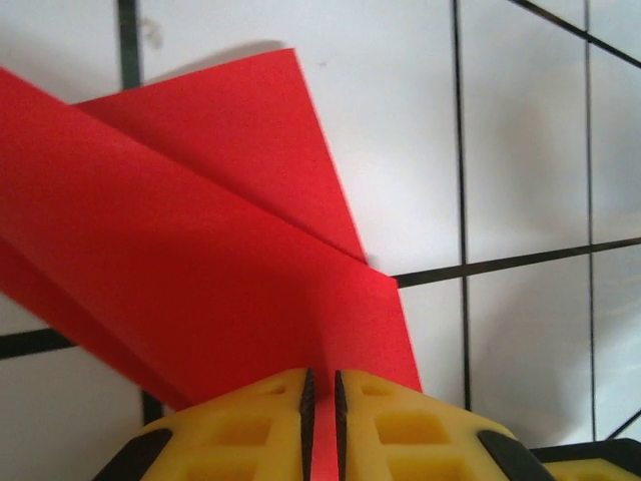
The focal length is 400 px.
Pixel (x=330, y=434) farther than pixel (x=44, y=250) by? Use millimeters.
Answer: 32 millimeters
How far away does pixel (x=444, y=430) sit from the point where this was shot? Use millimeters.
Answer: 65 millimeters
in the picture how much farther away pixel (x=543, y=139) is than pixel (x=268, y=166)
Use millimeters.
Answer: 72 millimeters
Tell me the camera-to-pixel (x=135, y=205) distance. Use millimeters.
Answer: 72 millimeters
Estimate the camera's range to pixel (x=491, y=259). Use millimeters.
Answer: 142 millimeters
